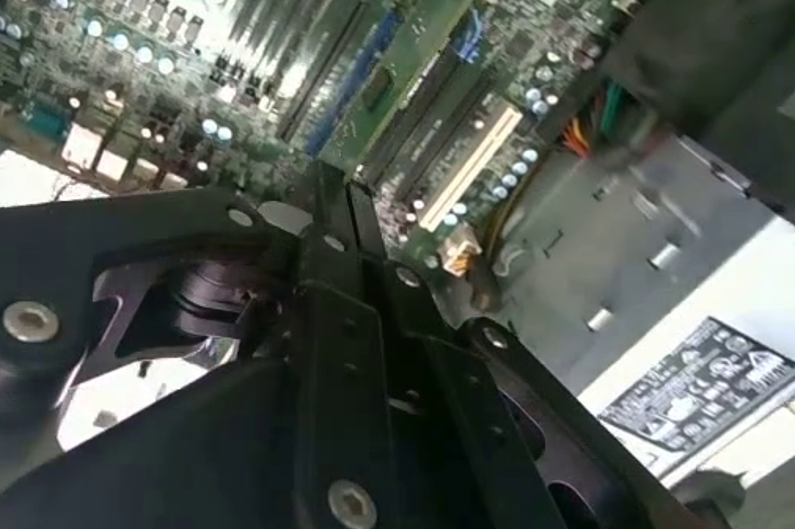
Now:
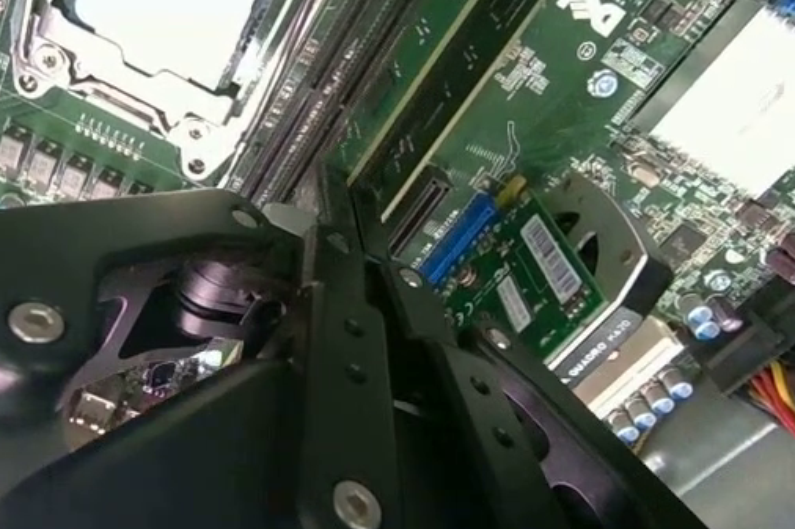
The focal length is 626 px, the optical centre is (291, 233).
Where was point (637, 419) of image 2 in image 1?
[504, 180]
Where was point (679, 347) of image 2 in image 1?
[520, 115]
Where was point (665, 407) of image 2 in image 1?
[521, 169]
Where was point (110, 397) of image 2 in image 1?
[155, 163]
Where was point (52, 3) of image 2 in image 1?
out of view
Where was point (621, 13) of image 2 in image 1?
out of view
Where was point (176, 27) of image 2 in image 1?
out of view
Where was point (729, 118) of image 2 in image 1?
out of view
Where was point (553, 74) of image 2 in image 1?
out of view
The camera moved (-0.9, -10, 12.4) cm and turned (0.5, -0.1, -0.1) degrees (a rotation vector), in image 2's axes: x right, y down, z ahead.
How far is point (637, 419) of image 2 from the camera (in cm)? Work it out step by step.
In image 1: (504, 180)
Lens distortion: small
With the camera's turn undone = (504, 180) rotated by (-0.5, 0.1, 0.1) degrees = (505, 186)
Shift in y = 186 - 419 = -233 px
Pixels from centre = 186 - 233 = -47 px
Depth = (focal length · move down - pixels from centre · move ahead) / shift = (626 · (-10) - (-47) · 12.4) / (-233) = (-6260 - (-582.8)) / (-233) = -5677.2 / (-233) = 24.4 cm
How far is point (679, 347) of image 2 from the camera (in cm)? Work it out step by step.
In image 1: (520, 115)
Lens distortion: small
With the camera's turn undone = (520, 115) rotated by (-0.5, 0.1, 0.1) degrees = (521, 121)
Shift in y = 121 - 347 = -226 px
Pixels from centre = 121 - 233 = -112 px
Depth = (focal length · move down - pixels from centre · move ahead) / shift = (626 · (-10) - (-112) · 12.4) / (-226) = (-6260 - (-1388.8)) / (-226) = -4871.2 / (-226) = 21.6 cm
